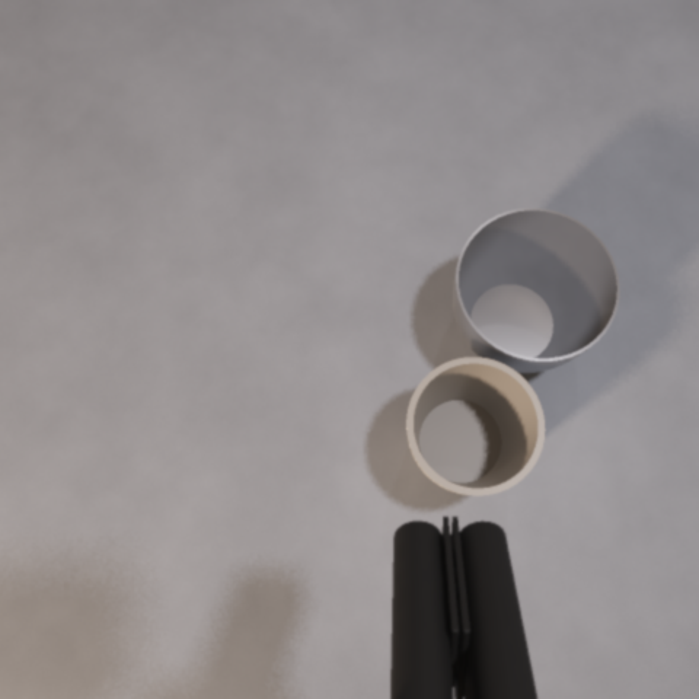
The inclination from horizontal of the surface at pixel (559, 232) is 87°.
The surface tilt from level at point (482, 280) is 64°.
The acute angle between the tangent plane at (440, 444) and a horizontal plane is 0°.
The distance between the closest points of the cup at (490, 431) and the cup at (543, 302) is 0.5 cm.
